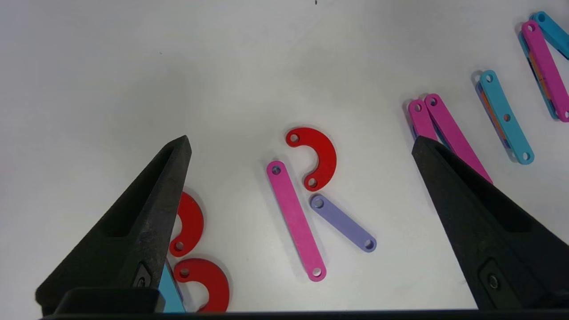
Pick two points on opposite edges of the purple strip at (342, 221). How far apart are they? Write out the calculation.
Real size: about 9.2 cm
Opposite edges: (311, 196), (375, 249)
Apparent size = sqrt((375 - 311)^2 + (249 - 196)^2) = 83 px
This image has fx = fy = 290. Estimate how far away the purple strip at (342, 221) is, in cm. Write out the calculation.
Distance = focal length * real size / apparent size = 290 * 9.2 / 83 = 32.1 cm
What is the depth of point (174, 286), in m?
0.276
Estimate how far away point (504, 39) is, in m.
0.344
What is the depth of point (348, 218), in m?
0.307
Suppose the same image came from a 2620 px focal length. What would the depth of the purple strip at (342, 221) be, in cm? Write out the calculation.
Distance = focal length * real size / apparent size = 2620 * 9.2 / 83 = 290.4 cm
